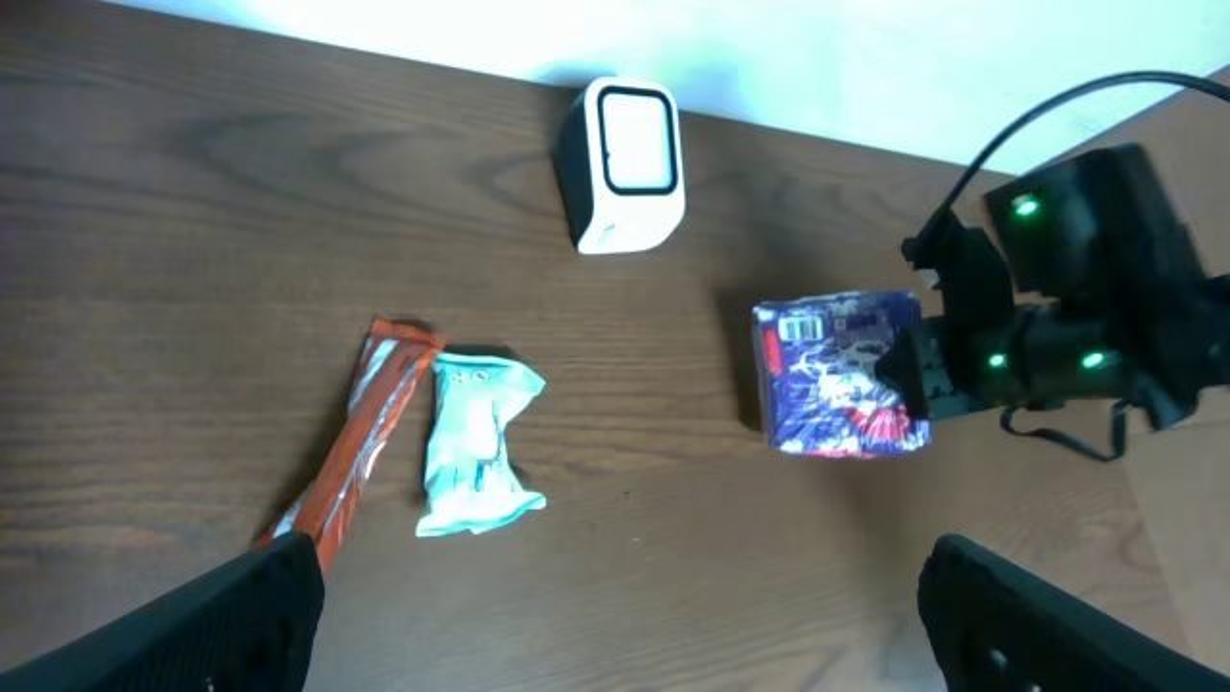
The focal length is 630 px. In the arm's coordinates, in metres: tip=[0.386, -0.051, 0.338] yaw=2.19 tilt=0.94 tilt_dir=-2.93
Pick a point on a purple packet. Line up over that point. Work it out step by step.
Purple packet: at (835, 414)
Where the gripper would land: (341, 584)
Gap right in the image ≈ 0.317 m
Gap up in the image ≈ 0.126 m
Image right, in the arm's axes = (cos(yaw), sin(yaw)) = (cos(2.19), sin(2.19)) = (-0.580, 0.814)
Image up, in the arm's axes = (-sin(yaw), cos(yaw)) = (-0.814, -0.580)
Move = gap right × image right + gap up × image up = 0.317 × (-0.580, 0.814) + 0.126 × (-0.814, -0.580) = (-0.286, 0.185) m
Goal = tip + move = (0.386, -0.051) + (-0.286, 0.185) = (0.100, 0.134) m
Distance to move = √((-0.286)² + 0.185²) = 0.341 m
Lined up before moving (within 0.02 m)? 0.341 ≥ 0.02, so no
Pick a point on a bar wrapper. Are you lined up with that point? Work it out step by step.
Bar wrapper: at (404, 346)
Where the gripper would land: (341, 584)
Gap right in the image ≈ 0.012 m
Gap up in the image ≈ 0.148 m
Image right, in the arm's axes = (cos(yaw), sin(yaw)) = (cos(2.19), sin(2.19)) = (-0.580, 0.814)
Image up, in the arm's axes = (-sin(yaw), cos(yaw)) = (-0.814, -0.580)
Move = gap right × image right + gap up × image up = 0.012 × (-0.580, 0.814) + 0.148 × (-0.814, -0.580) = (-0.127, -0.076) m
Goal = tip + move = (0.386, -0.051) + (-0.127, -0.076) = (0.259, -0.127) m
Distance to move = √((-0.127)² + (-0.076)²) = 0.148 m
Lined up (within 0.02 m)? 0.148 ≥ 0.02, so no
